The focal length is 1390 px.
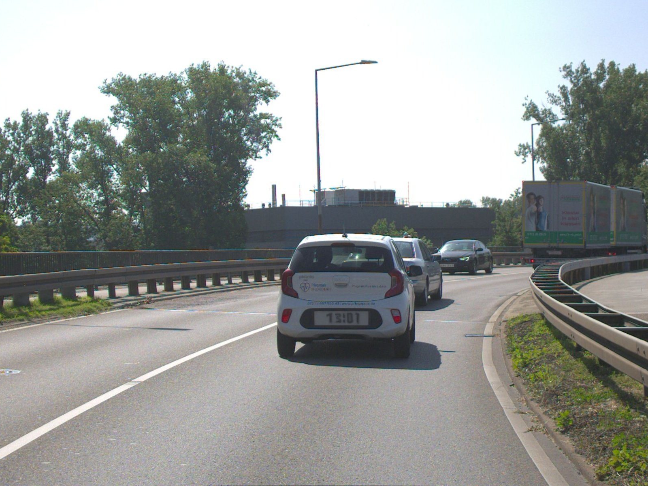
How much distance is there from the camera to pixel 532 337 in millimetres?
17690

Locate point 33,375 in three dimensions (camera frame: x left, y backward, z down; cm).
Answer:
(290, -1380, 131)

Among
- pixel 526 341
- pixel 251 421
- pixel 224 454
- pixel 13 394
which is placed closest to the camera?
pixel 224 454

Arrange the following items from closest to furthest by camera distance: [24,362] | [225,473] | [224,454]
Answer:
[225,473], [224,454], [24,362]

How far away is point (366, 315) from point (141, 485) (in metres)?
7.90

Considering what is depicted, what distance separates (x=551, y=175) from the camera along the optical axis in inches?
2130

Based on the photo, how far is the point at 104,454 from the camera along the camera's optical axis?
30.2ft

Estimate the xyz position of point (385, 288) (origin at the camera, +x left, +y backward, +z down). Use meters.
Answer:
(-0.71, -15.89, 0.51)

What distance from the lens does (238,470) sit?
861 cm

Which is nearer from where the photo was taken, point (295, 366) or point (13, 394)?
point (13, 394)

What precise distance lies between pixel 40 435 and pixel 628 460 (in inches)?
166

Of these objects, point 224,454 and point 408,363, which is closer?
point 224,454

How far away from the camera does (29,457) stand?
8.91m

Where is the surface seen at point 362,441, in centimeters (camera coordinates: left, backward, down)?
(-27, -987, 140)

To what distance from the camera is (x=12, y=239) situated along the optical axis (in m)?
31.8

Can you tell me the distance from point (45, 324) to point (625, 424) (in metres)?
13.1

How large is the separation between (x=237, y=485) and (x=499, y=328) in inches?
541

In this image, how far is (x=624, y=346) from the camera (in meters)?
10.7

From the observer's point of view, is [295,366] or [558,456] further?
[295,366]

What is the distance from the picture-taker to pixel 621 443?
348 inches

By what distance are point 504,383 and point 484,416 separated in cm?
255

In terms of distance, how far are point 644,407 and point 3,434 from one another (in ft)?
15.6

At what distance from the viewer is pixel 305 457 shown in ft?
29.8
